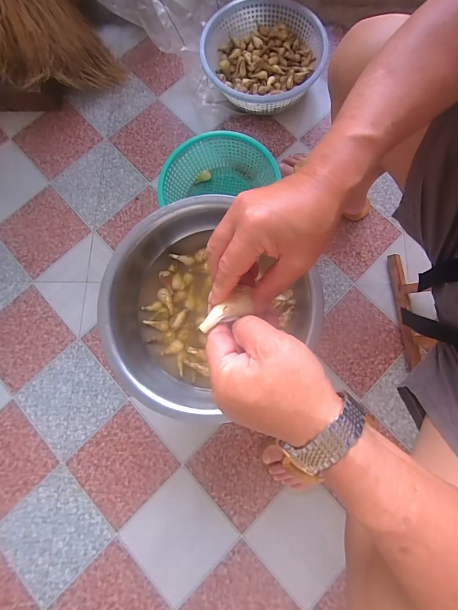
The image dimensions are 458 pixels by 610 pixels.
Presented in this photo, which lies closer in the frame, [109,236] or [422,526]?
[422,526]

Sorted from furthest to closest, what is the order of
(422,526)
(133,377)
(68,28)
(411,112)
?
(68,28)
(133,377)
(411,112)
(422,526)

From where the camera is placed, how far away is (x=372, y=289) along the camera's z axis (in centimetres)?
73.9

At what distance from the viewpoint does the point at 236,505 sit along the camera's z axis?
0.77m

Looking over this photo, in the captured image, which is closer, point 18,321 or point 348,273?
point 348,273

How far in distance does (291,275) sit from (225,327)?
0.241 ft

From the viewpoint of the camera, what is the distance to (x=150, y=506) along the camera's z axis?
78.3 centimetres

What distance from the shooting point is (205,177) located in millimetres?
802

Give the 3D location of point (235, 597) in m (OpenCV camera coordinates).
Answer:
(0.026, 0.572, 0.759)

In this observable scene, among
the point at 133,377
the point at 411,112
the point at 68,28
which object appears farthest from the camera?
the point at 68,28

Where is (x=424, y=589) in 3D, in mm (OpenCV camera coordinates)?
(124, 171, 216)

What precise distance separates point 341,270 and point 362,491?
60.8cm

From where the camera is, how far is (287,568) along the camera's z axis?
0.75 m

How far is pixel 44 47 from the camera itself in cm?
74.4

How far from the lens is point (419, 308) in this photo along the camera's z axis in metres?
0.69

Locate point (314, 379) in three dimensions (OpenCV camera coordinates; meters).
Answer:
(0.064, 0.050, 0.233)

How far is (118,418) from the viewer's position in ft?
2.63

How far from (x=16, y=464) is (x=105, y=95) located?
0.93 m

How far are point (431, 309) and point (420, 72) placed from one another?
583 mm

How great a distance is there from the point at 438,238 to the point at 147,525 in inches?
31.62

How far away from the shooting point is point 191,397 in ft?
1.77

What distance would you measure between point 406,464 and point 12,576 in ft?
2.95

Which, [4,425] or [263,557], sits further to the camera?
[4,425]
